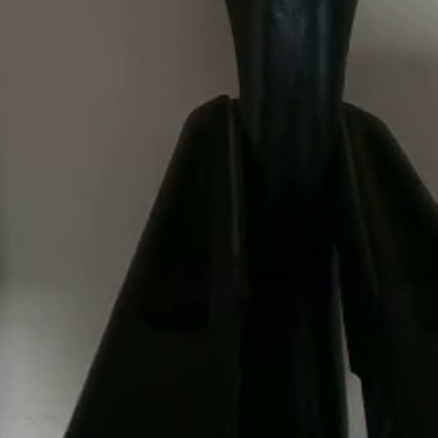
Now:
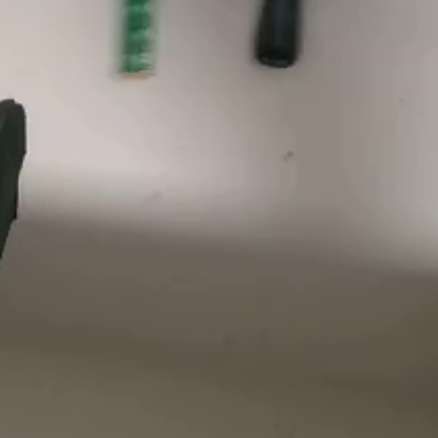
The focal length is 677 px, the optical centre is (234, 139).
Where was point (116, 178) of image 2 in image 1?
out of view
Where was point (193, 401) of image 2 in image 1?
out of view
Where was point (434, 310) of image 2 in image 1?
out of view
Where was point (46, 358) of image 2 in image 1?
out of view
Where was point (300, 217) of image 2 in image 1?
out of view
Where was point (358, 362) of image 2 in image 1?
out of view
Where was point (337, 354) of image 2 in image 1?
out of view
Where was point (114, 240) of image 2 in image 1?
out of view
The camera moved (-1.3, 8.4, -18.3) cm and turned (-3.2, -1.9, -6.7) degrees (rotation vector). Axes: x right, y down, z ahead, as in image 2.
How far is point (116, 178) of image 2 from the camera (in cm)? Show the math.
Match in image 1: out of view, so can't triangulate
Depth by eye ≈ 33.2 cm
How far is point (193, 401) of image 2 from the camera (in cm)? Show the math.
Match in image 1: out of view, so can't triangulate
Depth by eye ≈ 29.2 cm
